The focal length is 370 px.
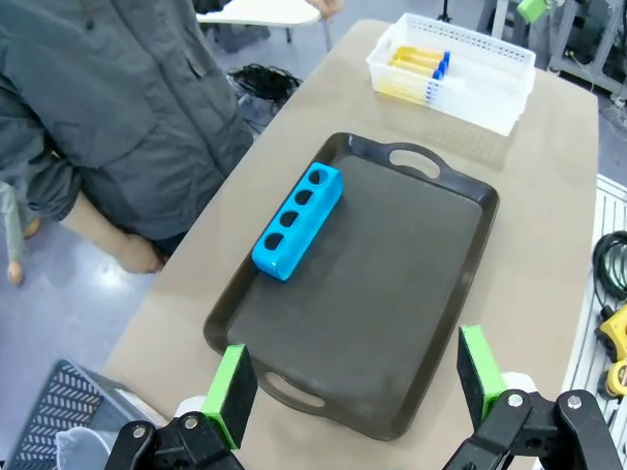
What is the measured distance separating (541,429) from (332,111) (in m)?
0.655

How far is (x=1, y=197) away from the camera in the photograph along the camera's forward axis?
5.020 ft

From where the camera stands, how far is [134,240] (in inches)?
26.43

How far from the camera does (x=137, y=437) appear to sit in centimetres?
8.5

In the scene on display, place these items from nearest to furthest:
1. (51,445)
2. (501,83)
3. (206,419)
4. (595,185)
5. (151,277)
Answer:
1. (206,419)
2. (51,445)
3. (595,185)
4. (501,83)
5. (151,277)

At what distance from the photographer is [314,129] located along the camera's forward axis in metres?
0.649

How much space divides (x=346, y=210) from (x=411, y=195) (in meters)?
0.103

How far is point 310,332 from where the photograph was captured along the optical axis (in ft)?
1.563

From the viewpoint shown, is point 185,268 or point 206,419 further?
point 185,268

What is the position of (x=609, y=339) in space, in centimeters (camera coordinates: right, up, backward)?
(52.5, -18.3, -49.8)

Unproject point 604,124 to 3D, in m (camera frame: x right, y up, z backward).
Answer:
(1.692, 0.655, -1.648)

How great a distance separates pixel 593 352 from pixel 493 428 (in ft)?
2.160

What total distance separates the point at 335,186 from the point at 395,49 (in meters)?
0.372

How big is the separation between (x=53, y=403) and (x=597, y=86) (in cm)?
286.4

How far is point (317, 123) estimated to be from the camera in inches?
25.80

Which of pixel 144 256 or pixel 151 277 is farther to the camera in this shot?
pixel 151 277

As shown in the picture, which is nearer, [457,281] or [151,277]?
[457,281]

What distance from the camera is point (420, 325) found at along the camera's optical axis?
46.2 cm

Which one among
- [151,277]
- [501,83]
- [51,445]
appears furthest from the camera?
[151,277]

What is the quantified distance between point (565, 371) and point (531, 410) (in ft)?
1.478

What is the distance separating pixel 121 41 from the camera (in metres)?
0.430

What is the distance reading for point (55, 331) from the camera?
4.971 feet

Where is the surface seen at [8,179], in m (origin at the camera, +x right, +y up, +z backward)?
(-0.466, 0.088, -0.434)
